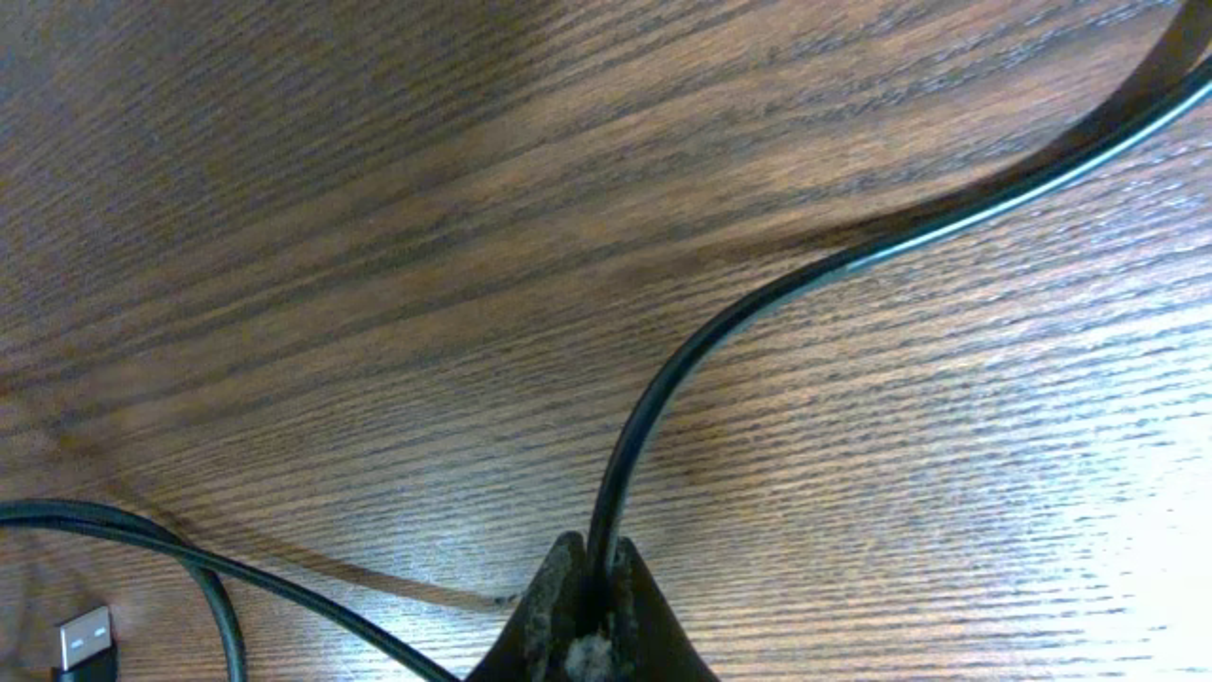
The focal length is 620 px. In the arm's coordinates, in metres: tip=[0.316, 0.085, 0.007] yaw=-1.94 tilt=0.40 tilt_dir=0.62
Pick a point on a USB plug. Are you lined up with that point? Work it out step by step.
USB plug: at (86, 637)
Spot straight below the gripper: (632, 512)
Gap right in the picture ≈ -0.164 m
Gap up in the picture ≈ -0.069 m
Picture right, in the arm's axes = (cos(yaw), sin(yaw)) = (cos(-1.94), sin(-1.94)) = (-0.361, -0.933)
Picture up, in the arm's axes = (-sin(yaw), cos(yaw)) = (0.933, -0.361)
Move = gap right · picture right + gap up · picture up = -0.164 · (-0.361, -0.933) + (-0.069) · (0.933, -0.361) = (-0.005, 0.178) m
New position = tip + move = (0.316, 0.085) + (-0.005, 0.178) = (0.311, 0.263) m
Length of the move = √((-0.005)² + 0.178²) = 0.178 m
Lined up (within 0.02 m)? 0.178 ≥ 0.02, so no
